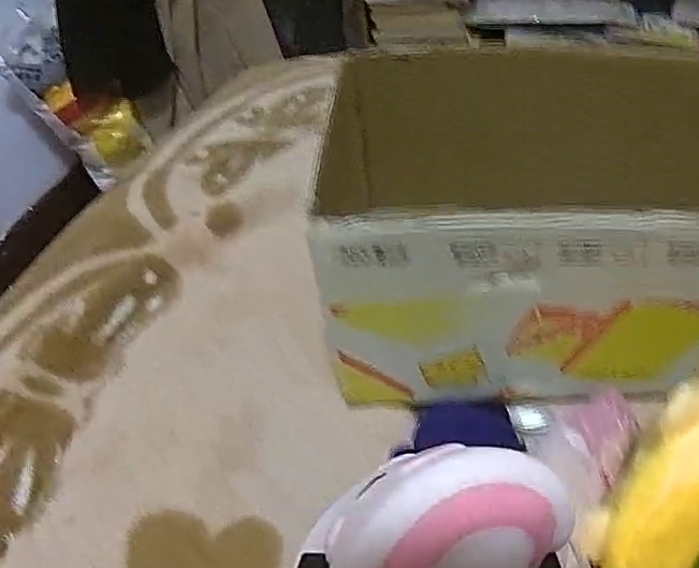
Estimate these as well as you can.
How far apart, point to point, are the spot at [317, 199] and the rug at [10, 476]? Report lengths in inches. 8.9
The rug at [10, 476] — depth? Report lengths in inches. 12.4
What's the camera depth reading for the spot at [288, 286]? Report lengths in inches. 14.7
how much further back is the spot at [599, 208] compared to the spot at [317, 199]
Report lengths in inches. 5.3
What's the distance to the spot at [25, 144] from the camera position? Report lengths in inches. 47.2
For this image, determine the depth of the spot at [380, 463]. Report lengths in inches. 11.1
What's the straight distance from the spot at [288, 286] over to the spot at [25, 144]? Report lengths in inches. 42.2
